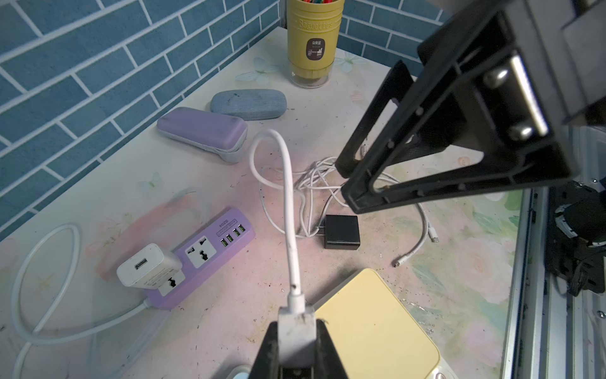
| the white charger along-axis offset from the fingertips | 113 mm |
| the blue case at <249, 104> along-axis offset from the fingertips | 411 mm |
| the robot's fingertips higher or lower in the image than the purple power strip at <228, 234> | lower |
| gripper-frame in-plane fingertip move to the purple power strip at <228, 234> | left by 99 mm, then down by 92 mm |
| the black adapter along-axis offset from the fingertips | 205 mm |
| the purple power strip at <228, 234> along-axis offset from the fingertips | 196 mm |
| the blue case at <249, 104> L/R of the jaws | left |
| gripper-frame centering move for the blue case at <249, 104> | left by 96 mm, then up by 59 mm |
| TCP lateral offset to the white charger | left by 164 mm |
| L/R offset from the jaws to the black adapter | right by 69 mm |
